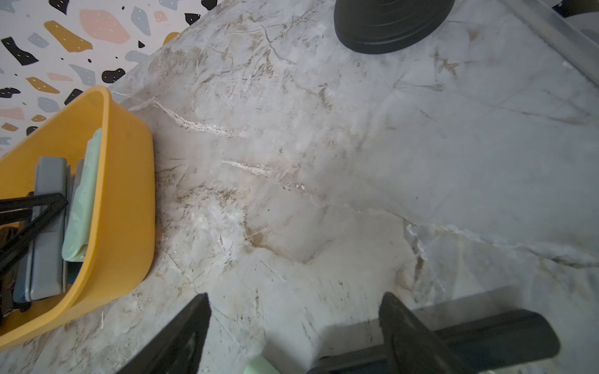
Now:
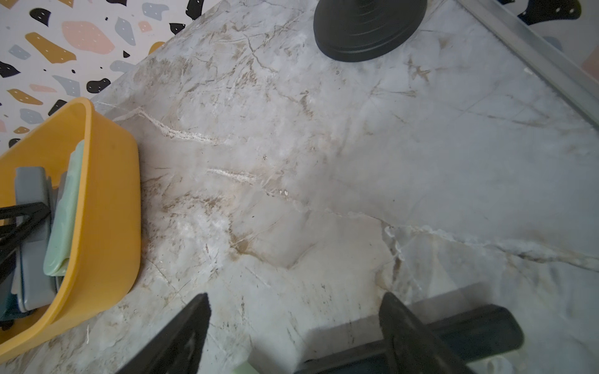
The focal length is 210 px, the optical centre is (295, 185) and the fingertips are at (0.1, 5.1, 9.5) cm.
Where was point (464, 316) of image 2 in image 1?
[491, 320]
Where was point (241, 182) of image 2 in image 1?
[256, 175]
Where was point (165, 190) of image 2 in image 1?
[180, 181]
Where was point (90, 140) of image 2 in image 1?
[108, 128]
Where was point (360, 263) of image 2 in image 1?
[379, 261]
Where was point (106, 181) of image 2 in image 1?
[123, 170]
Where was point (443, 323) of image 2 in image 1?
[467, 326]
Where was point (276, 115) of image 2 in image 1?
[294, 108]
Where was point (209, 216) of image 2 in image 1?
[224, 208]
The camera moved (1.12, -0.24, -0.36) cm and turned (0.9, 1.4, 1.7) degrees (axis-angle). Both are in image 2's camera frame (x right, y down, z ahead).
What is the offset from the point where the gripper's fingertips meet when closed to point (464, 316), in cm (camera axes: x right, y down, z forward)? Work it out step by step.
In image 1: (491, 320)
Lens distortion: small
With the camera's turn undone = (491, 320) rotated by (-0.9, -1.4, -1.7) degrees = (487, 316)
Disparity in x = 487 − 464 = 23 px
Pixels from centre = 487 − 295 = 192 px
Depth = (focal length × move right − pixels from centre × move ahead) ÷ disparity = (210 × 1.12 − 192 × (-0.36)) ÷ 23 = (235.2 − (-69.12)) ÷ 23 = 304.32 ÷ 23 = 13.2 cm
Right of the camera ≈ 10.7 cm
Down from the camera ≈ 7.7 cm
Offset = (right, down, depth) − fingertips = (10.7, 7.7, 13.2) − (0.1, 5.1, 9.5) = (10.6, 2.6, 3.7) cm
Is that point where the fingertips would close? no
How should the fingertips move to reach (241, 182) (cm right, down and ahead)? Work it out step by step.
In image 1: (256, 175)
Lens distortion: small
With the camera's turn undone = (256, 175) rotated by (-0.9, -1.4, -1.7) degrees = (250, 180)
Disparity in x = 250 − 241 = 9 px, too small to triangulate
Depth by eye ≈ 22.4 cm
Right of the camera = (x − centre x) × depth ÷ focal length = (241 − 295) × 22.4 ÷ 210 = -5.8 cm
Down from the camera = (y − centre y) × depth ÷ focal length = (182 − 185) × 22.4 ÷ 210 = -0.3 cm
Offset = (right, down, depth) − fingertips = (-5.8, -0.3, 22.4) − (0.1, 5.1, 9.5) = (-5.9, -5.4, 12.9) cm
Is that point where the fingertips would close? no
